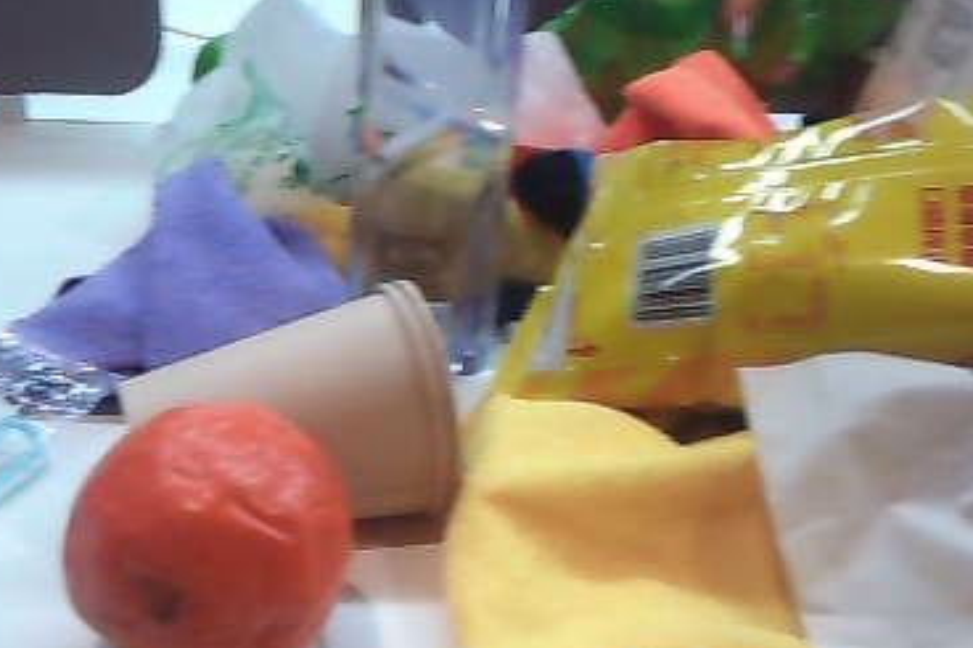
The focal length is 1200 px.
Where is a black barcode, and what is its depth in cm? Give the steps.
Pixel: (672, 263)
Edge pixels: (634, 270), (708, 275)
Size in the image = sqrt((708 - 634)**2 + (275 - 270)**2) = 74 px
Physical size ~ 2.5 cm
Depth = focal length * physical size / size in the image = 1200 * 2.5 / 74 = 40.5 cm
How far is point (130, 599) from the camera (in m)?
0.318
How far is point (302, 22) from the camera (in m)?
0.555
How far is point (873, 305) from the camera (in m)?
0.375
